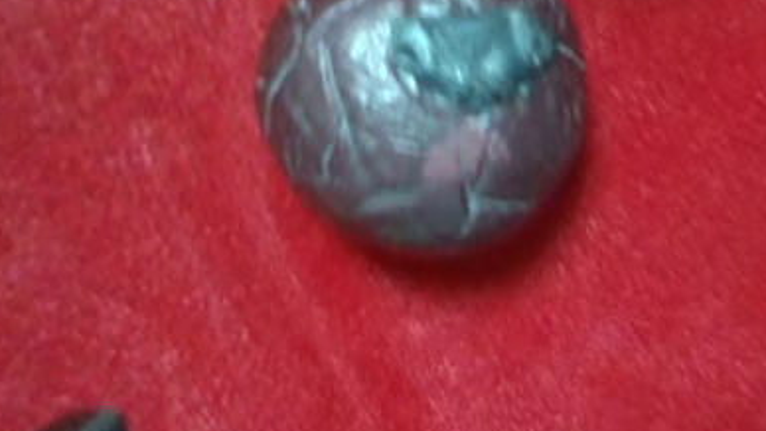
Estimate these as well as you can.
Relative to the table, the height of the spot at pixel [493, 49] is 46 mm.
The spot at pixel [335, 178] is 42 mm above the table.
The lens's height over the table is 248 mm.
